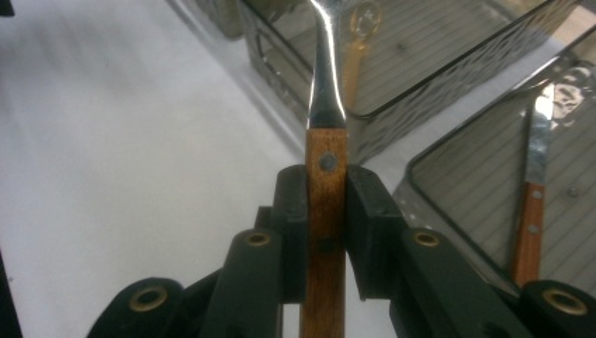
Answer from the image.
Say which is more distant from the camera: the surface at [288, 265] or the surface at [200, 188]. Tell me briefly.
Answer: the surface at [200, 188]
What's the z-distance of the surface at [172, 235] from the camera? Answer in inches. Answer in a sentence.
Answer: Its depth is about 8.8in.
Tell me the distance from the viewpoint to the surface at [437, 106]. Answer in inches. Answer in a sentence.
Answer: It's about 9.6in away.
